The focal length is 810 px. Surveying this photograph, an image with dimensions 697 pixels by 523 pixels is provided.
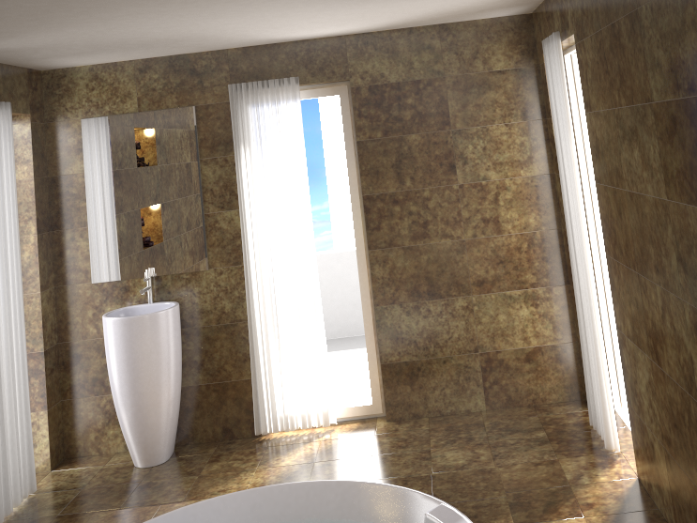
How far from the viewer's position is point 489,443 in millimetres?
5023

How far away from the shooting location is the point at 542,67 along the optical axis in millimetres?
5087

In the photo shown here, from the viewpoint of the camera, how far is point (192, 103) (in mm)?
5421

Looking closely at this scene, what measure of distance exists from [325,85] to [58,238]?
6.62 feet

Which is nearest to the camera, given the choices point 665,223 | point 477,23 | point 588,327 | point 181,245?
point 665,223

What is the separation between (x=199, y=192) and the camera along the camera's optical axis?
5496 millimetres

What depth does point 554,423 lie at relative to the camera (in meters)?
5.18

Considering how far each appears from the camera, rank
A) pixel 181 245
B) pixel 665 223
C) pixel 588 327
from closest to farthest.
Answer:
pixel 665 223
pixel 588 327
pixel 181 245

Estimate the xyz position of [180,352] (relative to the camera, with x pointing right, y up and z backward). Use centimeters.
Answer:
(-104, -53, -544)

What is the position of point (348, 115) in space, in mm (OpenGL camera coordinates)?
(-6, 965, -5454)

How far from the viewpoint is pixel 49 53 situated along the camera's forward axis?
15.6ft

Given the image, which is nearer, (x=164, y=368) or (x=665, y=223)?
(x=665, y=223)

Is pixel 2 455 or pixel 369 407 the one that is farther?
pixel 369 407

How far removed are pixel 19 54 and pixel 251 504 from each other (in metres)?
2.74

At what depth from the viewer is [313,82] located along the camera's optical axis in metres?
5.34

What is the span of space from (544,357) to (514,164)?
4.03 feet

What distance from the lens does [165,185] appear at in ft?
18.1

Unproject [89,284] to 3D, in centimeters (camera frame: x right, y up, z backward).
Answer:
(-169, -13, -564)

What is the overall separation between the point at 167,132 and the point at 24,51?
114 cm

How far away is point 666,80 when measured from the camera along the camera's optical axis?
8.87 ft

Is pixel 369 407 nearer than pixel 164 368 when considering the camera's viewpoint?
No

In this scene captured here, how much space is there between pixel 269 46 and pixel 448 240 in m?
1.75

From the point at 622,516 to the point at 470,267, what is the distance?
6.10 feet
